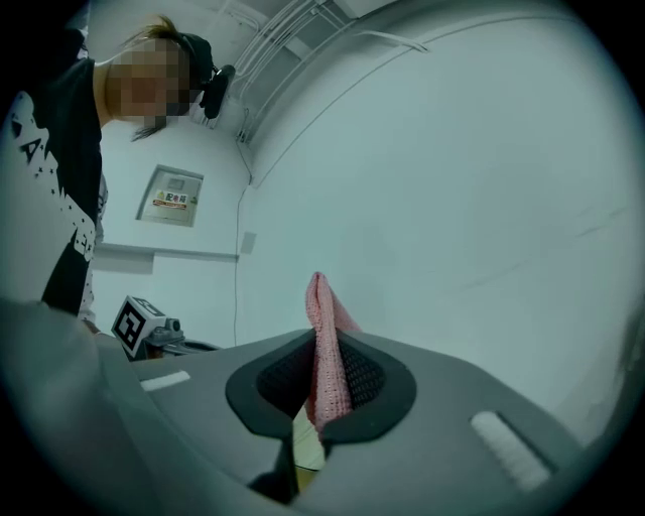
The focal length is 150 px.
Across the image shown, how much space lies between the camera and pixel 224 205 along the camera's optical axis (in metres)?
1.209

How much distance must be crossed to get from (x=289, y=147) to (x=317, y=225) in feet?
2.549

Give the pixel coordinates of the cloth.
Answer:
(326,343)

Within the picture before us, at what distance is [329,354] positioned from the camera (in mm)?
83

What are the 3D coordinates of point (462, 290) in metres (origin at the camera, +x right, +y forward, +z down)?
(0.364, 0.317, 0.093)

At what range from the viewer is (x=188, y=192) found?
100.7 cm

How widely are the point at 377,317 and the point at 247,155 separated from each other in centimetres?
209.7

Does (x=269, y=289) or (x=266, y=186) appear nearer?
(x=269, y=289)

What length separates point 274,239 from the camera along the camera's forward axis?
0.979 metres

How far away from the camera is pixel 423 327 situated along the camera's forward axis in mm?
374

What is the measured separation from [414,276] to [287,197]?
2.781 feet

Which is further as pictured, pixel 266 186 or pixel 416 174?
pixel 266 186

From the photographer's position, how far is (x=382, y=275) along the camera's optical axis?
484mm

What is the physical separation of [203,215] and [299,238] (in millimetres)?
955

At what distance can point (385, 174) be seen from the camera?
0.499 meters

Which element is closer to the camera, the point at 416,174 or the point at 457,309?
the point at 457,309

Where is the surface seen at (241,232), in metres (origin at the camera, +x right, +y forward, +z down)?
(-0.726, 1.223, -0.206)

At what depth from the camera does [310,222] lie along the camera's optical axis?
0.754 meters
